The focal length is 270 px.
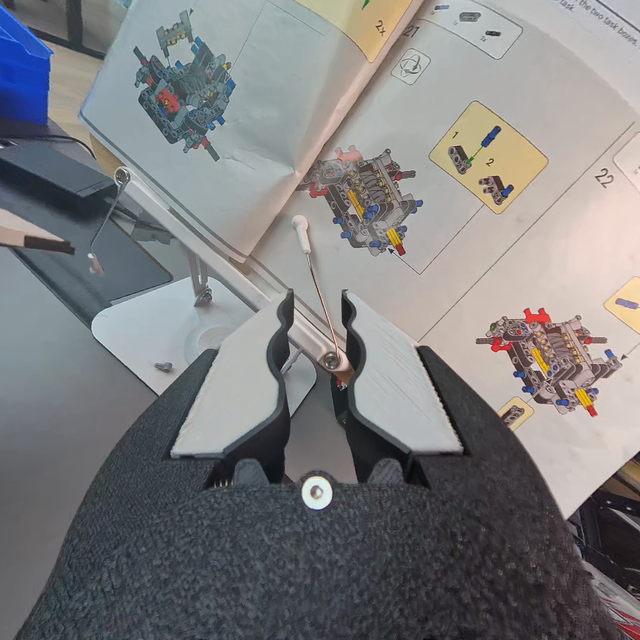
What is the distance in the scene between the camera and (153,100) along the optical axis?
0.181m

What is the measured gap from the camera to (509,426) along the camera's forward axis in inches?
6.63

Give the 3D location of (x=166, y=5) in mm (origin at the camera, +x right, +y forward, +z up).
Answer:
(-99, 173, 203)

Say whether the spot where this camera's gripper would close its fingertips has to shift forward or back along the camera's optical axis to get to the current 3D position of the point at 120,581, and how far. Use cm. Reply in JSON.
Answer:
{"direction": "back", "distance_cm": 11.2}

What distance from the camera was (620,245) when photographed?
0.147 m

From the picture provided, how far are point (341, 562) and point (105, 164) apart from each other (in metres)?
0.285

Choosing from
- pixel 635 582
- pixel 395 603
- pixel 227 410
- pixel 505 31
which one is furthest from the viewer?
pixel 635 582

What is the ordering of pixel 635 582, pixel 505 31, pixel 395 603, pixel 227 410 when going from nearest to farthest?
pixel 395 603, pixel 227 410, pixel 505 31, pixel 635 582

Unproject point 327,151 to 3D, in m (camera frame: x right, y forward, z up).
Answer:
(0.005, 0.162, 0.102)

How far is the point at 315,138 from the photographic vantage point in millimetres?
156

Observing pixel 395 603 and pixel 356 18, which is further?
pixel 356 18

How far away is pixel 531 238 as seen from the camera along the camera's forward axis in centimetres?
15.1

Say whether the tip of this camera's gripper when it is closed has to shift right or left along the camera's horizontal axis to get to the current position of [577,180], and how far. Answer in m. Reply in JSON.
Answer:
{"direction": "right", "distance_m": 0.138}

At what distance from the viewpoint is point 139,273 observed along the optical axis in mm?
339

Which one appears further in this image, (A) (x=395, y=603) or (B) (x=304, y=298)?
(B) (x=304, y=298)

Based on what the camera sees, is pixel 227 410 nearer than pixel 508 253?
Yes

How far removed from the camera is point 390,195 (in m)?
0.158

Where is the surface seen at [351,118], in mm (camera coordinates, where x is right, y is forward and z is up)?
(18, 157, 118)

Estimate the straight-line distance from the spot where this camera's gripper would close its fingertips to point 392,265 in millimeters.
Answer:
48

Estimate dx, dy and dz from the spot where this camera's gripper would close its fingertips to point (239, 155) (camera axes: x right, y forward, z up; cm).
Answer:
(-5.1, 1.5, 8.8)

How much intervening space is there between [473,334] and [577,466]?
0.342ft

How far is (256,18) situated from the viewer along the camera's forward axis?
158 mm

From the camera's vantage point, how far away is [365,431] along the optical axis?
6.9 centimetres

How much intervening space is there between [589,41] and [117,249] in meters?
0.457

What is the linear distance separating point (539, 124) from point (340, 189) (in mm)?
108

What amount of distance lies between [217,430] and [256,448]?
0.011 meters

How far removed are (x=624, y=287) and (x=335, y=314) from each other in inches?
6.40
